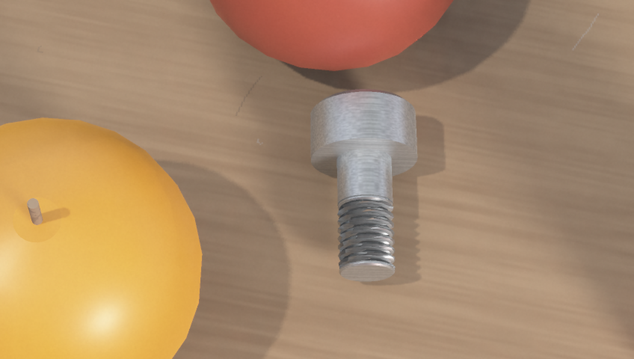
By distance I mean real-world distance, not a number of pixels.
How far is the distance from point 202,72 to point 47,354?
124 mm

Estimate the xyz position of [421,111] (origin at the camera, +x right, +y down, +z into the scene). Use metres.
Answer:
(0.032, -0.021, 0.394)

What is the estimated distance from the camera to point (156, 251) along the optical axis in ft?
0.998

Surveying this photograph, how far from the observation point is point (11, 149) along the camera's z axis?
12.03 inches

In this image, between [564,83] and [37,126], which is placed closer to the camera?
[37,126]

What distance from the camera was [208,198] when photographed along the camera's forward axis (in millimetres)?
376

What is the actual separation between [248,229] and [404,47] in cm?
6.9

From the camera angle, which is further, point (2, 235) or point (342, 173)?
point (342, 173)

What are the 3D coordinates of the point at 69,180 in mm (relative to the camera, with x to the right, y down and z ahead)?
(-57, 0, 300)

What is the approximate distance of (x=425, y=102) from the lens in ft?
1.297

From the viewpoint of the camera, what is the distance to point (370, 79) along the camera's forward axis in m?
0.396

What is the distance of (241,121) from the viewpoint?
1.268 feet

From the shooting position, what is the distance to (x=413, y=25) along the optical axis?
35.5cm

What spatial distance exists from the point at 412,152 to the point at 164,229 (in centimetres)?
8.7

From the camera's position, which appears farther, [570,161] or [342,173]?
[570,161]

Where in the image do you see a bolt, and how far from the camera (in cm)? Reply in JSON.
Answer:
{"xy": [363, 171], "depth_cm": 35.9}

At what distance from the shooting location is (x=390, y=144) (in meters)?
0.359

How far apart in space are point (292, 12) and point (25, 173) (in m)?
0.087
